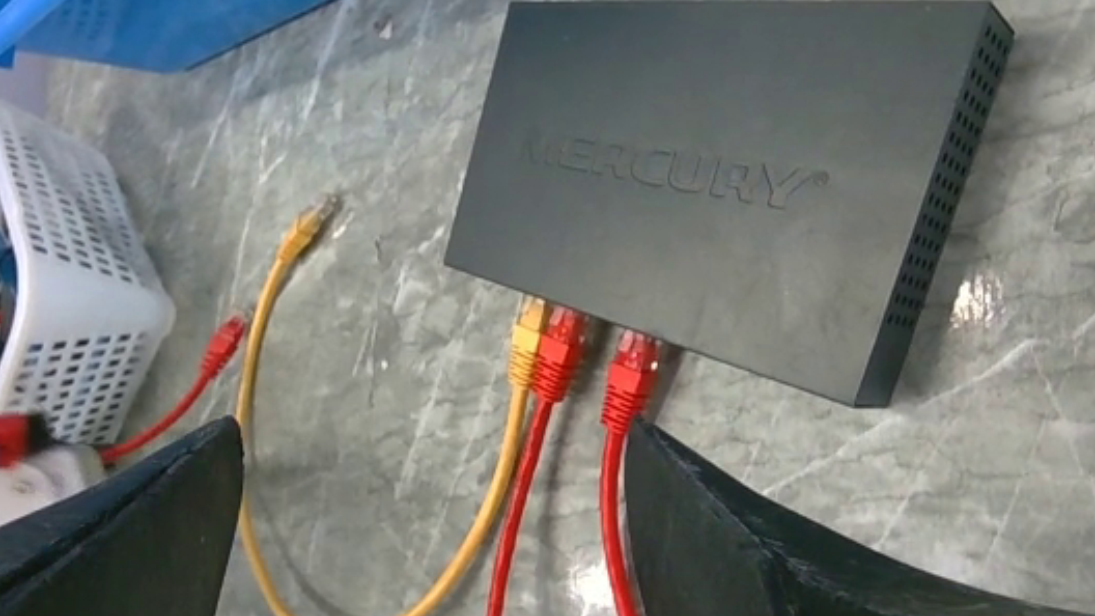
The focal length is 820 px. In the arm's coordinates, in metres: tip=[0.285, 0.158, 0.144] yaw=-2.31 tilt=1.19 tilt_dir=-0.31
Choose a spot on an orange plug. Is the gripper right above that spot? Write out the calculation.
Orange plug: pixel (525, 339)
Going straight down, the gripper lands at: (777, 443)
Error right in the image ≈ -0.082 m
Error up in the image ≈ 0.036 m
Image right, in the arm's axes = (cos(yaw), sin(yaw)) = (cos(-2.31), sin(-2.31)) = (-0.674, -0.739)
Image up, in the arm's axes = (-sin(yaw), cos(yaw)) = (0.739, -0.674)
Move = error right * image right + error up * image up = -0.082 * (-0.674, -0.739) + 0.036 * (0.739, -0.674) = (0.082, 0.036) m
New position = tip + move = (0.285, 0.158) + (0.082, 0.036) = (0.367, 0.194) m
Distance to move = sqrt(0.082^2 + 0.036^2) = 0.090 m
Lined up (within 0.02 m)? 0.090 >= 0.02, so no
